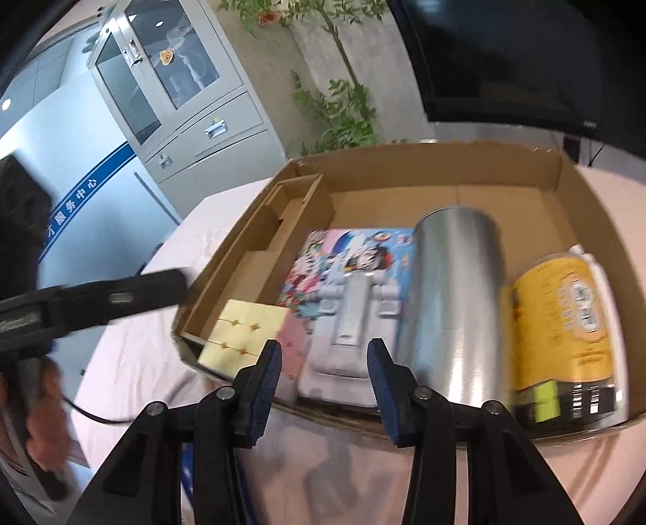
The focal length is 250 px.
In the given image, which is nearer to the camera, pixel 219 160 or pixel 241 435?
pixel 241 435

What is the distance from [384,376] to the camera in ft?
0.282

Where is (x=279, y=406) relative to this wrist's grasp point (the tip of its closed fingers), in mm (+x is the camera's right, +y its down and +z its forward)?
(-32, 61, 38)

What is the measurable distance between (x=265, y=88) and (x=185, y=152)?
0.489 meters

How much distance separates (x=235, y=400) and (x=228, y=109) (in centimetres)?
92.3

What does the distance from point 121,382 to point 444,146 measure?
0.744m

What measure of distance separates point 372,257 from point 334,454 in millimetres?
199

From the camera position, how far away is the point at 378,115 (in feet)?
2.977

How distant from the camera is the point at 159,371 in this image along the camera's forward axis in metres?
0.344

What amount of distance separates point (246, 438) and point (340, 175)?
0.426 m

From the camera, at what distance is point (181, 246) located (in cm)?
59.8

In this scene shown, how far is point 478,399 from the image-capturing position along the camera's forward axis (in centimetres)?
10.1

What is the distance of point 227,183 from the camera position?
969 mm

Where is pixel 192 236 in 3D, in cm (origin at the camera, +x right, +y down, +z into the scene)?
(-34.3, -10.9, 60.2)

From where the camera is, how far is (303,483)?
182 millimetres

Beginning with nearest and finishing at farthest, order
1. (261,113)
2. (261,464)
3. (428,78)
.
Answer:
(261,464)
(428,78)
(261,113)

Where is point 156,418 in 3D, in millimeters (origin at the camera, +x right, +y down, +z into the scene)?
(-52, 45, 56)

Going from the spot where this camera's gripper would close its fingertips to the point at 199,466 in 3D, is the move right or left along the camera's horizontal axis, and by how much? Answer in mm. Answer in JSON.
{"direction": "left", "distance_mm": 31}

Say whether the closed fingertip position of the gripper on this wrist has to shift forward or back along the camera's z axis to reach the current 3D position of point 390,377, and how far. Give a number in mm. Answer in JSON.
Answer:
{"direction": "back", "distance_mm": 45}

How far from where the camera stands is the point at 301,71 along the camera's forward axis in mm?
781

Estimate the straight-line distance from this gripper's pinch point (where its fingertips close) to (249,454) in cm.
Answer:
20.0

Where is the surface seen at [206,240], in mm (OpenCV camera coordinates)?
(-276, -87, 554)

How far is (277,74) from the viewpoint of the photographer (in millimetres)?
670

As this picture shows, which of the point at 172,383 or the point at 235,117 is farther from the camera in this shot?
the point at 235,117

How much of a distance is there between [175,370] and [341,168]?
17.41 inches

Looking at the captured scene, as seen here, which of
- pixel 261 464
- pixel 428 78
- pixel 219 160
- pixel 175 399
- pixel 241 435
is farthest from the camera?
pixel 219 160

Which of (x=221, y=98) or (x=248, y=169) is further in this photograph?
(x=248, y=169)
